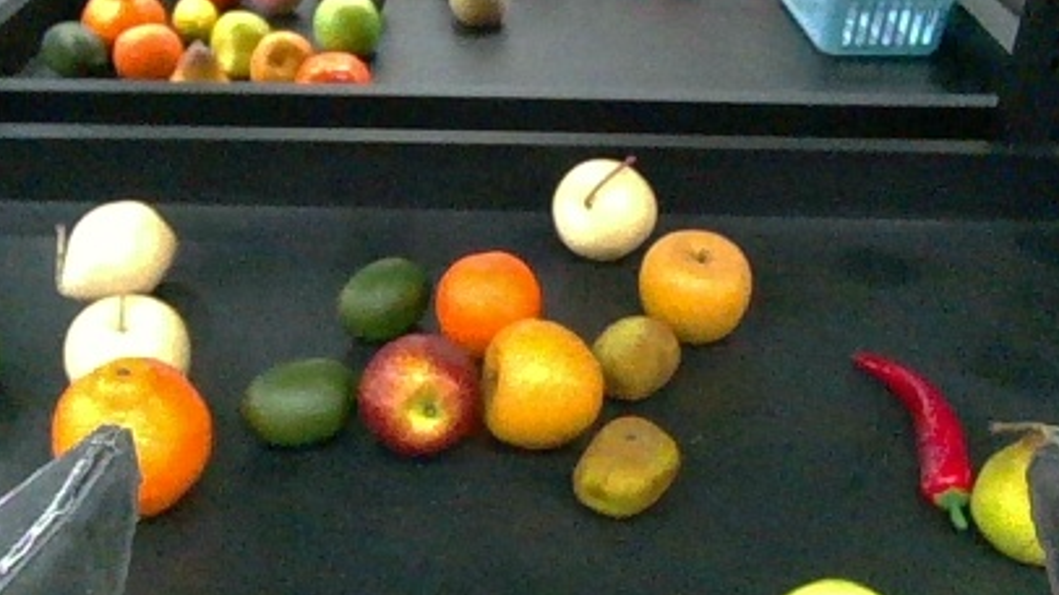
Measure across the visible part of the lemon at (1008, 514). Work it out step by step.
True size ≈ 6.3 cm
Endpoints: (1008, 447), (1008, 554)
Apparent size = 554 − 447 = 107 px
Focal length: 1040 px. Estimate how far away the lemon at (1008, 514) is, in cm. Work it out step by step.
Distance from the camera = focal length × true size / apparent size = 1040 × 6.3 / 107 = 61.2 cm
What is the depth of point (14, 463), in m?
0.683
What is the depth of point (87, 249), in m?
0.807
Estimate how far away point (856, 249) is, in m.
0.915
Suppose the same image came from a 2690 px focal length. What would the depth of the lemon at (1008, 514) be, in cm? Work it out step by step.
Distance from the camera = focal length × true size / apparent size = 2690 × 6.3 / 107 = 158.4 cm
